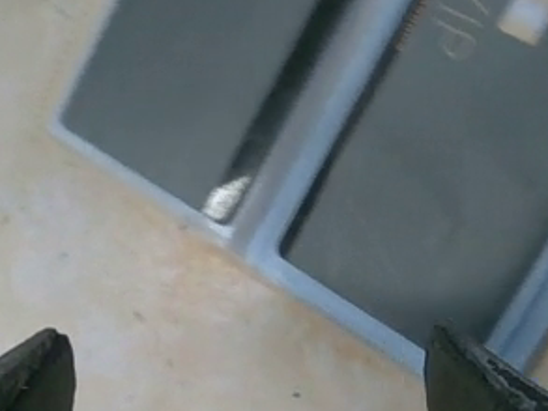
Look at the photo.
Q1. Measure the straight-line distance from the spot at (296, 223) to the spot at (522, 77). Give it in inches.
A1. Just about 2.4 inches.

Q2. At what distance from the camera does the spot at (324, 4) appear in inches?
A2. Somewhere near 7.7 inches.

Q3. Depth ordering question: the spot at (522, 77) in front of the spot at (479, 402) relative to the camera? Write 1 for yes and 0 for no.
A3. 0

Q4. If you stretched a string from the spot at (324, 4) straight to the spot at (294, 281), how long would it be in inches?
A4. Roughly 2.6 inches.

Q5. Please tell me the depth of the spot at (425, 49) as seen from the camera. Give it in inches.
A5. Close to 7.2 inches.

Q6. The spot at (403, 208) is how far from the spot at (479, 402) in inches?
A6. It's about 3.0 inches.

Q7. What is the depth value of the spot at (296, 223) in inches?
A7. I'd estimate 7.6 inches.

